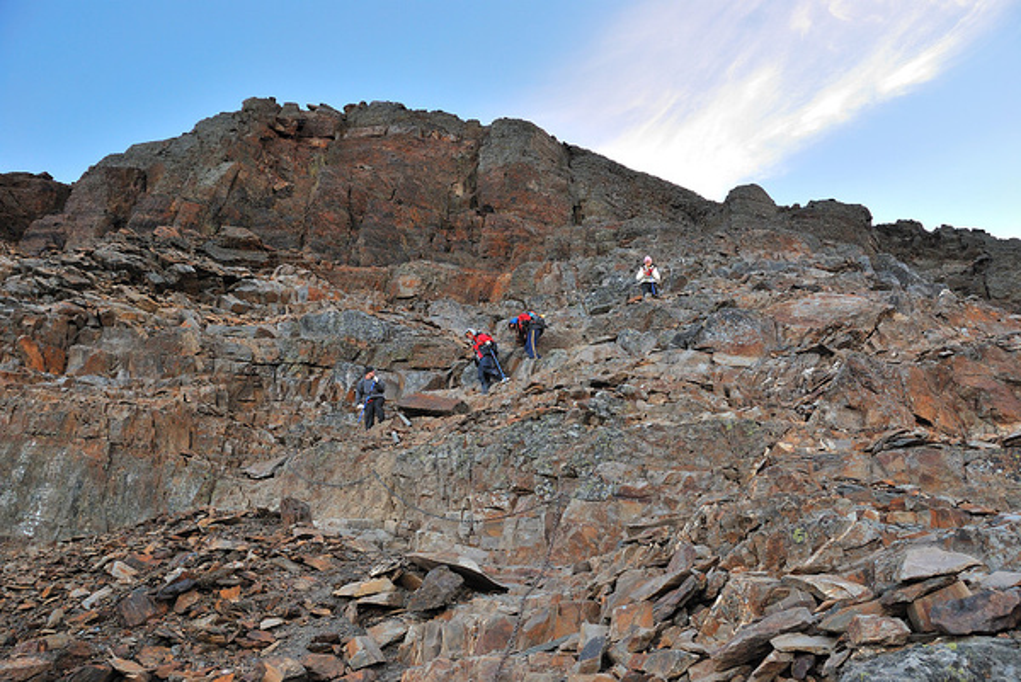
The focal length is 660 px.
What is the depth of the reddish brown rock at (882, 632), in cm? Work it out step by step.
Opposite edges: (846, 630), (910, 630)
Real size: about 34.1 cm
Apparent size = 910 - 846 = 64 px
Distance from the camera = focal length * real size / apparent size = 660 * 34.1 / 64 = 351.7 cm
